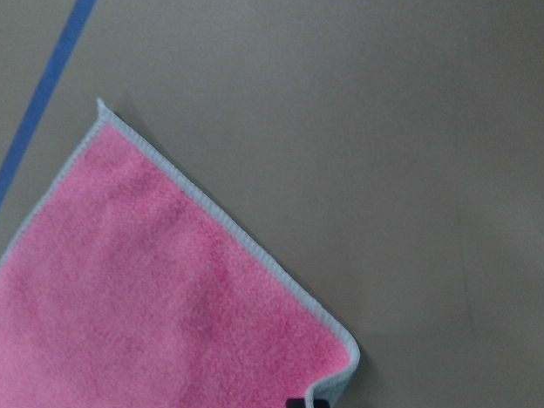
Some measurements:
Query: Which is the more faraway one, the spot at pixel <486, 302> or the spot at pixel <213, 321>?
Result: spot at pixel <213, 321>
Query: Estimate depth: the spot at pixel <414, 310>. [m] No need to be exact. Just the number.
Result: 0.19
Query: How far does the camera sit from the spot at pixel <150, 33> (m)? No need to be exact. Just the number.
Result: 0.20
Query: Say the depth of the spot at pixel <0, 71>. [m] No need to be exact. Just the number.
Result: 0.22
Query: Looking at this photo, what's the depth of the spot at pixel <102, 180> (m)? No need to be exact. Just the number.
Result: 0.21
Query: In this picture, how far from the camera is the spot at pixel <255, 261> (m)? No need to be exact. Just the number.
Result: 0.20
Query: So how far is the spot at pixel <213, 321> from the spot at pixel <150, 33> (m)? No need to be exact. Just the number.
Result: 0.15
